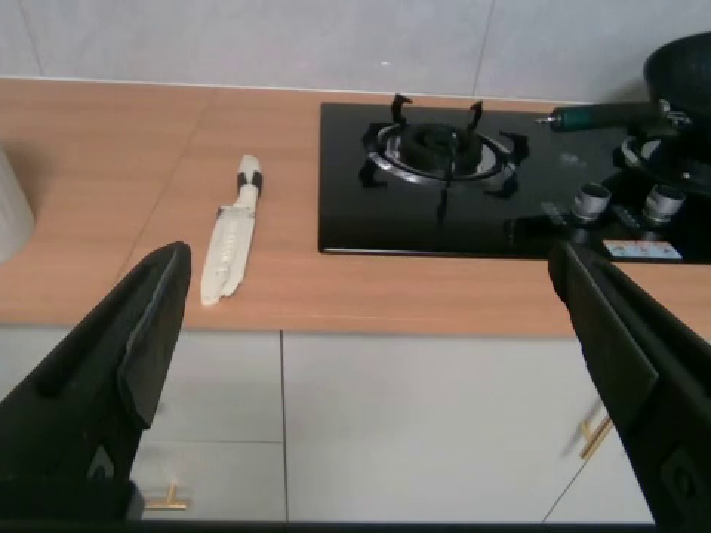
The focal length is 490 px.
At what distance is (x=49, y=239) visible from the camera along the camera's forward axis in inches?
19.19

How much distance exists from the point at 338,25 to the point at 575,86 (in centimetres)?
48.9

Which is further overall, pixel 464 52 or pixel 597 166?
pixel 464 52

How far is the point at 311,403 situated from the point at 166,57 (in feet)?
2.304

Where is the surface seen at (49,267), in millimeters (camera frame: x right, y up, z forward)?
(-298, -1, 457)

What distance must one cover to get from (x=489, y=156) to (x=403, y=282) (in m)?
0.306

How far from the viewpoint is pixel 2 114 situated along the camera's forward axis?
68.3cm

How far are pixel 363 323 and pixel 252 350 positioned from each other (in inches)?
4.82

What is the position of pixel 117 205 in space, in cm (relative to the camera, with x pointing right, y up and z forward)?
(-27.2, 7.0, 54.2)

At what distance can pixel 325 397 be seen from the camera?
0.535 metres

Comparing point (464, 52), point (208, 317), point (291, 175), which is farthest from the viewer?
point (464, 52)

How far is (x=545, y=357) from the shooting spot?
1.647 feet

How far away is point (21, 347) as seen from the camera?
1.631 feet

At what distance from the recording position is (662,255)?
1.871ft

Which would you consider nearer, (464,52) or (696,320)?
(696,320)

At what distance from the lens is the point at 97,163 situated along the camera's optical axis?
602 mm

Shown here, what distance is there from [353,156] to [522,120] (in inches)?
12.82

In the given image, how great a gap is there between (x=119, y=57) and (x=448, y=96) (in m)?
0.627

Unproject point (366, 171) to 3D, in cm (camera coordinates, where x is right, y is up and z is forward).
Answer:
(1.3, 12.6, 63.8)

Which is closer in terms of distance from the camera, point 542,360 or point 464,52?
point 542,360

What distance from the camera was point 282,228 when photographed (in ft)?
1.755

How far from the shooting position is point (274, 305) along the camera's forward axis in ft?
1.488

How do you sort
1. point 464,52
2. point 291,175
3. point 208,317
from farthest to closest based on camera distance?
point 464,52 → point 291,175 → point 208,317
